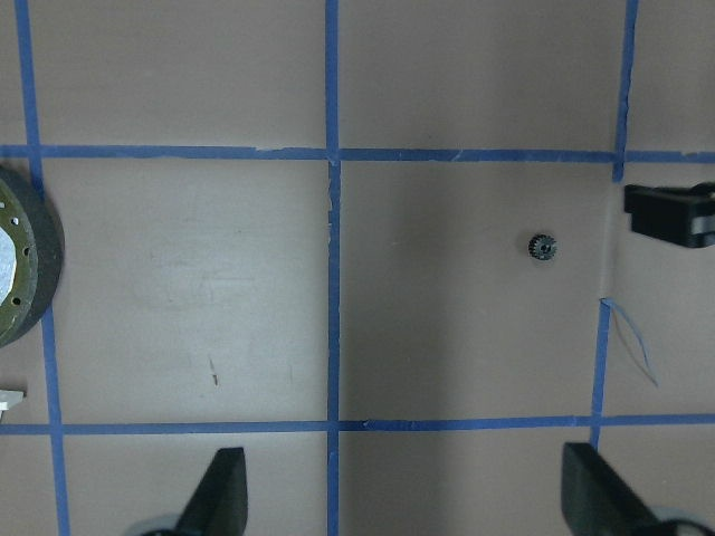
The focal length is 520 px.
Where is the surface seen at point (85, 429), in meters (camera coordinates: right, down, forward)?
(-0.257, 0.145, 0.475)

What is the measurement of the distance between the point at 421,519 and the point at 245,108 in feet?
1.376

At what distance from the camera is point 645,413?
0.508 m

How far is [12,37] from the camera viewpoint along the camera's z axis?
15.80 inches

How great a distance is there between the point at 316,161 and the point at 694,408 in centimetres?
43.5

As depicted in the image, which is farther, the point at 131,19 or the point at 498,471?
the point at 498,471

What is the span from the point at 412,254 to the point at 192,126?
212 mm

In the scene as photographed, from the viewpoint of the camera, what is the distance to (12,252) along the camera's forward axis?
16.19 inches

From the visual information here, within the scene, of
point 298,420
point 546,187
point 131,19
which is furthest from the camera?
point 298,420

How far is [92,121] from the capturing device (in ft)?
1.373

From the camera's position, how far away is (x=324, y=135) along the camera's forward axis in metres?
0.432

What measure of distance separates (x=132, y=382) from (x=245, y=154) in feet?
0.748

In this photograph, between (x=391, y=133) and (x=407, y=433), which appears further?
(x=407, y=433)

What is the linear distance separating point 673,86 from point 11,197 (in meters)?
0.548

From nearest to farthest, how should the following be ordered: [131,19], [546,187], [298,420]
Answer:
[131,19] → [546,187] → [298,420]

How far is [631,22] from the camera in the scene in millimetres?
427

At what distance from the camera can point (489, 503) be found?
518 millimetres

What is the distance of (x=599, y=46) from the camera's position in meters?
0.430

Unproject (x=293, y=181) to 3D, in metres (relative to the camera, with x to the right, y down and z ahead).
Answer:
(-0.061, -0.075, 0.439)

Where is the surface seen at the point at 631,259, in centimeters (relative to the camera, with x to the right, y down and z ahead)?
(24.1, -1.0, 47.2)

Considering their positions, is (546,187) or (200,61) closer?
(200,61)

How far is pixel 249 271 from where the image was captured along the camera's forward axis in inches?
17.84

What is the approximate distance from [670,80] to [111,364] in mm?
543
